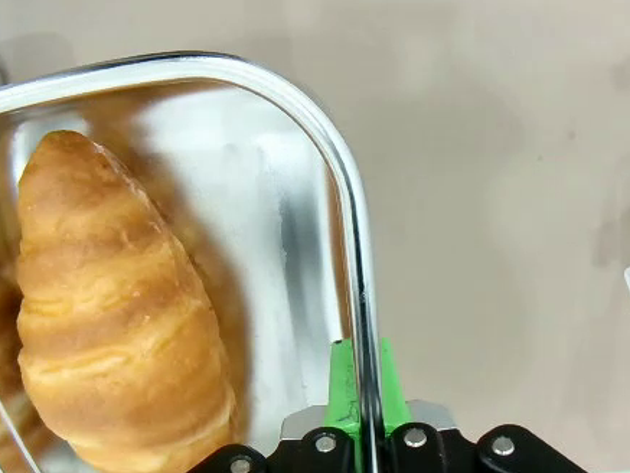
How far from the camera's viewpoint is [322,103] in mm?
327

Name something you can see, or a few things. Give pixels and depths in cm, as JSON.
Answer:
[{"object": "bread", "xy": [114, 319], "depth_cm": 13.0}]

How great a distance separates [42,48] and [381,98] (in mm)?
251

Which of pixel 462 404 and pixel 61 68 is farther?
pixel 462 404

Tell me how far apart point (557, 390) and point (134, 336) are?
13.74 inches

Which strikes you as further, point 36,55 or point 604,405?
point 604,405

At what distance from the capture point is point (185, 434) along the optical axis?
13.7 cm

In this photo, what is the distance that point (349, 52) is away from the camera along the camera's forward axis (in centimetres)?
31.5

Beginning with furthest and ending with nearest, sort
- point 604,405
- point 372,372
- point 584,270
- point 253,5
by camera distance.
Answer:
point 604,405 > point 584,270 > point 253,5 > point 372,372

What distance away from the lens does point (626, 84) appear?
0.964 ft

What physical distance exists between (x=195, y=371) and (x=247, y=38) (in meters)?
0.24

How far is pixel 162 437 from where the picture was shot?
13.3cm

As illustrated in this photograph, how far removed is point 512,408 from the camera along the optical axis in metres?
0.38

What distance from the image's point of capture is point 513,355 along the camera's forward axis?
1.197ft

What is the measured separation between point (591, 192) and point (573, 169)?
2.2 centimetres

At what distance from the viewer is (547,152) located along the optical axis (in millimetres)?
316

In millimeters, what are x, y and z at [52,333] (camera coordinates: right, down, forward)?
(-72, 26, 130)

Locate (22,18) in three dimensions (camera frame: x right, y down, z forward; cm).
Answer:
(-22.4, -16.5, 33.1)
